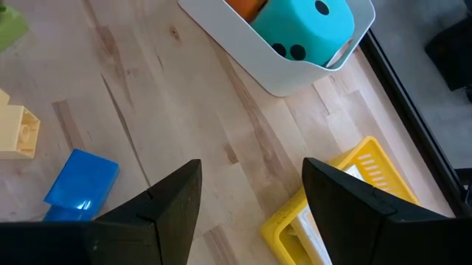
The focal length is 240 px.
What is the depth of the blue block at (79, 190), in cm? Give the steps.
True size ~ 3.4 cm
Edges: (57, 178), (103, 204)
Size in the image = sqrt((103 - 57)**2 + (204 - 178)**2) = 53 px
Distance = focal length * true size / size in the image = 240 * 3.4 / 53 = 15.4 cm
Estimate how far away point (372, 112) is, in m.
0.342
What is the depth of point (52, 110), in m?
0.196
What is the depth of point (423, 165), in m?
0.350
